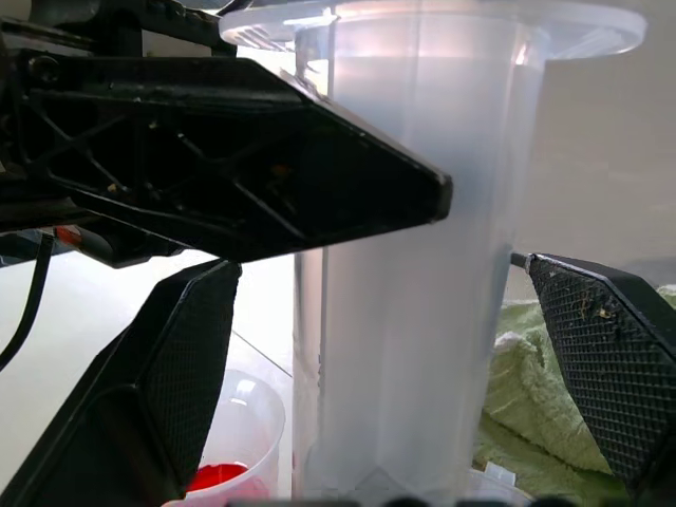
Looking through the camera, point <179, 321> is about 6.6 centimetres away.
Looking through the camera, point <620, 338> is about 6.7 centimetres away.
Looking through the camera, point <463, 418> is about 9.8 centimetres away.
Looking through the camera, point <217, 394> is about 7.9 centimetres away.
Looking through the camera, point <414, 459> is about 9.7 centimetres away.
Looking through the camera, point <155, 294> is about 7.4 centimetres away.
The picture puts point <379, 27> at a depth of 6.9 centimetres.
